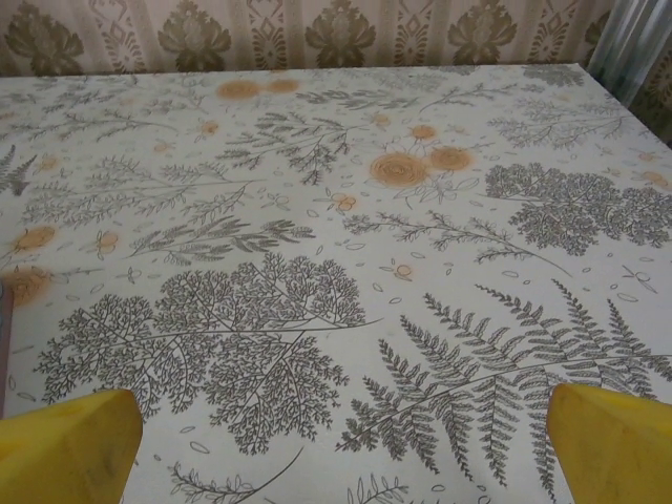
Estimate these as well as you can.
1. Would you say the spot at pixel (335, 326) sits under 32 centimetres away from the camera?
yes
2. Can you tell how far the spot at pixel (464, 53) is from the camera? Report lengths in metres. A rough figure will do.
The depth is 0.42 metres.
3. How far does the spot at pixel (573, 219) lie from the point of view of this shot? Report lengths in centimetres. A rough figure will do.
26 centimetres from the camera.
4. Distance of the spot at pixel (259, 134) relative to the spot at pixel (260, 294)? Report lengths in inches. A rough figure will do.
Around 6 inches, point to point.
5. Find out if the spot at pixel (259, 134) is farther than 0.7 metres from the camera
no
